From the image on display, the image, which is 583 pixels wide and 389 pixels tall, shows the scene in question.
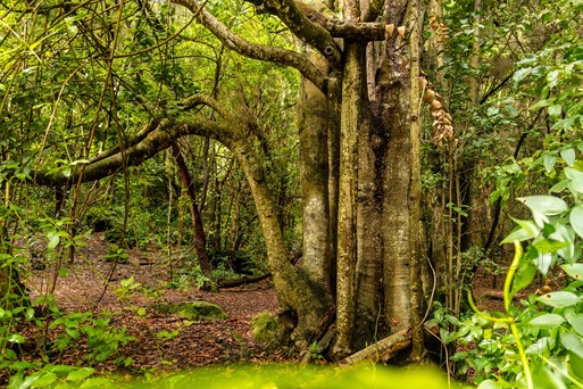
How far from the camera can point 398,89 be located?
13.0 ft

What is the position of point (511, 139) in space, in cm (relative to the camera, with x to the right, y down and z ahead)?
(259, -65, 464)

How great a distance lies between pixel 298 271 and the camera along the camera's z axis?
4.63 metres

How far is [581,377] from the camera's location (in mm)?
470

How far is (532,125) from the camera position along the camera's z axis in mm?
5974

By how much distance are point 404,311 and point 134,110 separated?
362 centimetres

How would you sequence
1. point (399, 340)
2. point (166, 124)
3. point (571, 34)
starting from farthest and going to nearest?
1. point (166, 124)
2. point (399, 340)
3. point (571, 34)

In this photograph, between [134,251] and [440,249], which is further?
[134,251]

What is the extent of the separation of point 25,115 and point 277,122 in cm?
812

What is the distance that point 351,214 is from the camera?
360 cm

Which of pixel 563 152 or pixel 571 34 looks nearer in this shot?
pixel 563 152

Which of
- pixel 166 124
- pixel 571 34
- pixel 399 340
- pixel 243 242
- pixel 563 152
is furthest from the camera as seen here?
pixel 243 242

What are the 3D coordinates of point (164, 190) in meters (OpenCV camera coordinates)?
(-4.58, -0.14, 14.30)

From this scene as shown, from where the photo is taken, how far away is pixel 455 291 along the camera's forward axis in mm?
3889

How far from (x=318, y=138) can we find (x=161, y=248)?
9.15 meters

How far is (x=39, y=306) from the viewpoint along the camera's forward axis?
435 cm

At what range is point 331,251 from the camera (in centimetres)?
462

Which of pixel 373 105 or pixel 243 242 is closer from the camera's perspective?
pixel 373 105

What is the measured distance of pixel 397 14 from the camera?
12.7 feet

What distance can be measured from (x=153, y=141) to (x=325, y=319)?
284 cm

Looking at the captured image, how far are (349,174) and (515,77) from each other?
1529 millimetres

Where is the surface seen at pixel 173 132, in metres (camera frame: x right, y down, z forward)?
(-1.38, -0.72, 4.65)

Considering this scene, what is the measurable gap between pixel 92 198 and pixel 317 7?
3.15 m
